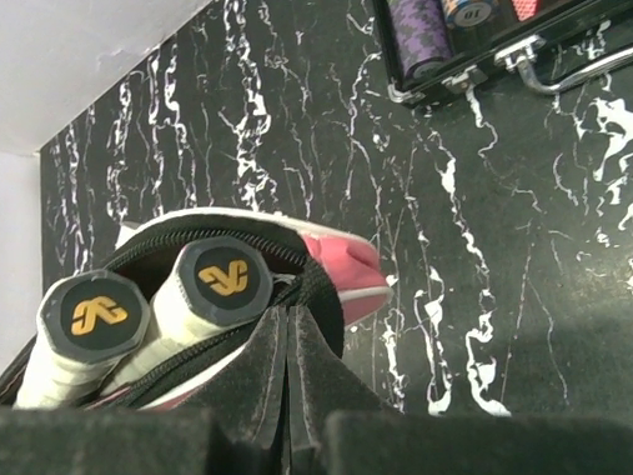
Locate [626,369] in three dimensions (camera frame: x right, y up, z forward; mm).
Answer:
(199, -85, 352)

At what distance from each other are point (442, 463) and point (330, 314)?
0.13m

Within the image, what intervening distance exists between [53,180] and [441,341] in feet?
2.45

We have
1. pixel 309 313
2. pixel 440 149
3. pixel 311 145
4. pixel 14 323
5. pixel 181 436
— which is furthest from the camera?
pixel 14 323

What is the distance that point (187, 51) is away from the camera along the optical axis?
0.70m

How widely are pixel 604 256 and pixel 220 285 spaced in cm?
30.9

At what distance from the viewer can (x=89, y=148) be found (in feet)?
2.75

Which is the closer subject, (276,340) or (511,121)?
(276,340)

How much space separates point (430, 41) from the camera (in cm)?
42.5

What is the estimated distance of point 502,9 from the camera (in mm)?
416

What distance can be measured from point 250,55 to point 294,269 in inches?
20.12

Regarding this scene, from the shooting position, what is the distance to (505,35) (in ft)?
1.28

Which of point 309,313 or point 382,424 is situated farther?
point 309,313

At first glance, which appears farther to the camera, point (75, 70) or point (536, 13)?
point (75, 70)

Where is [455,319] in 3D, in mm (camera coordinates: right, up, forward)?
(108, -64, 427)

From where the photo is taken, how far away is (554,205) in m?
0.39

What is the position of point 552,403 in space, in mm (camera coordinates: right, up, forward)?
(163, -115, 376)

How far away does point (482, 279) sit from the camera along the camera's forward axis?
419 mm

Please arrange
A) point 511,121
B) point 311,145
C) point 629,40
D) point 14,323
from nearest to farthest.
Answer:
point 629,40 → point 511,121 → point 311,145 → point 14,323

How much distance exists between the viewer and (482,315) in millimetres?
415

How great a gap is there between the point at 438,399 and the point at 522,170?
18.7cm

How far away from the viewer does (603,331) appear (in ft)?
1.19

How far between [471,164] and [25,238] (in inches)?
31.84
